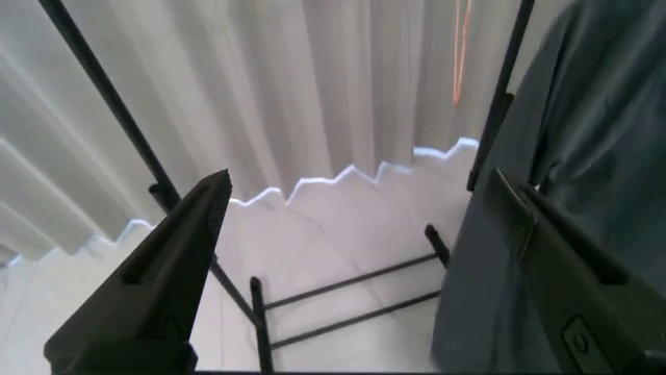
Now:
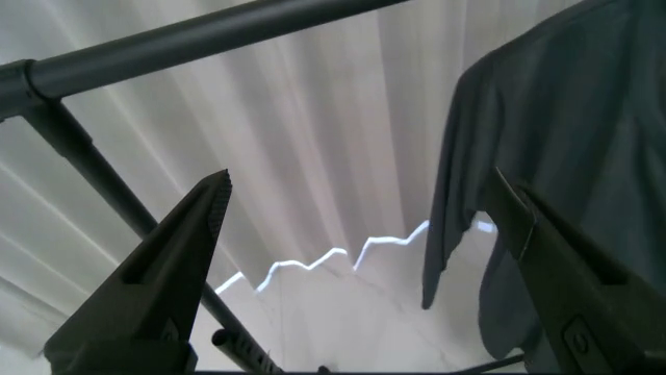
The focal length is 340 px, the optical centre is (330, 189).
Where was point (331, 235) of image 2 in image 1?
[266, 173]
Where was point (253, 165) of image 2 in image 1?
[192, 97]
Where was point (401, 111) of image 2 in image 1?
[323, 56]
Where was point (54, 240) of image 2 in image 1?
out of view
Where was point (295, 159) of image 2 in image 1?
[231, 95]
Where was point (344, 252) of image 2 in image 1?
[279, 191]
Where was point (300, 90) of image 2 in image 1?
[234, 28]
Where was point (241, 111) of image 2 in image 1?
[181, 44]
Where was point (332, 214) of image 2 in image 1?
[266, 151]
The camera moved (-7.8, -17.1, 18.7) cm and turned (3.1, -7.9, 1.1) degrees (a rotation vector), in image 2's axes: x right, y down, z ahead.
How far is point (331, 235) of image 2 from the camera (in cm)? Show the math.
Same point in image 1: (266, 173)
Lens distortion: small
Corrected for the turn = (266, 173) rotated by (-3.1, 7.9, -1.1) degrees = (314, 192)
Disparity in y = 192 − 235 = -43 px
Pixels from centre = 192 − 189 = 3 px
Depth = (focal length × move down − pixels from centre × move ahead) / disparity = (340 × (-17.1) − 3 × 18.7) / (-43) = (-5814 − 56.1) / (-43) = -5870.1 / (-43) = 136.5 cm
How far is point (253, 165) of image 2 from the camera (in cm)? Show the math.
Same point in image 1: (192, 97)
Lens distortion: small
Corrected for the turn = (192, 97) rotated by (-3.1, 7.9, -1.1) degrees = (244, 122)
Disparity in y = 122 − 165 = -43 px
Pixels from centre = 122 − 189 = -67 px
Depth = (focal length × move down − pixels from centre × move ahead) / disparity = (340 × (-17.1) − (-67) × 18.7) / (-43) = (-5814 − (-1252.9)) / (-43) = -4561.1 / (-43) = 106.1 cm
